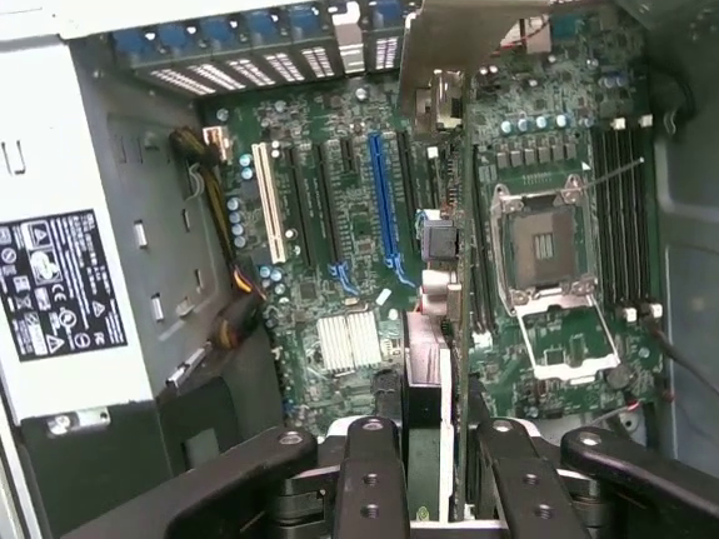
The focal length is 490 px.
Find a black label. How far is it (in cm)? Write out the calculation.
Location: (56, 289)
Endpoints: (46, 217), (69, 354)
Size in pixels = √((69 − 46)² + (354 − 217)²) = 139 px
True size ≈ 6.4 cm
Distance = focal length × true size / size in pixels = 490 × 6.4 / 139 = 22.6 cm
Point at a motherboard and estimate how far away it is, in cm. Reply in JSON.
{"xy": [338, 194], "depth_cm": 36.4}
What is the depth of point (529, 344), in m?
0.351
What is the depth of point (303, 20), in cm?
23.6
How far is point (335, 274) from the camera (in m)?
0.363
